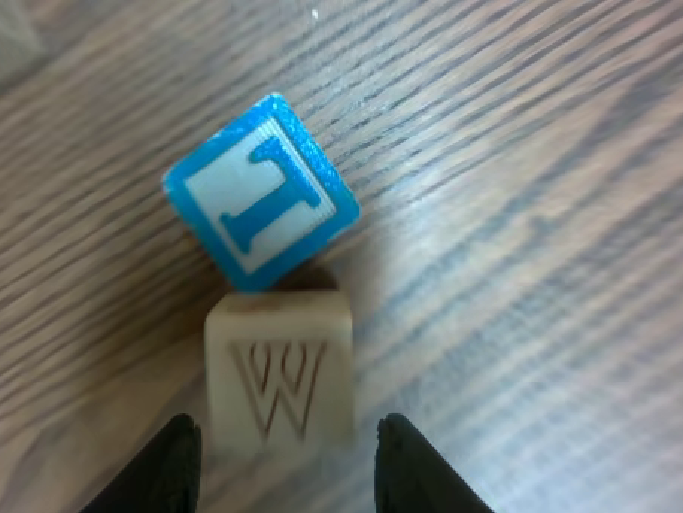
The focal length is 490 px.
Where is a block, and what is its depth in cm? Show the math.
Location: (260, 194)
Endpoints: (215, 134), (307, 258)
Apparent size = √((307 − 215)² + (258 − 134)²) = 154 px
Actual size ≈ 3.0 cm
Depth = focal length × actual size / apparent size = 490 × 3.0 / 154 = 9.5 cm
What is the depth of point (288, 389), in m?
0.098
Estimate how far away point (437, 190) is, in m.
0.122
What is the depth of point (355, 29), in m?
0.119
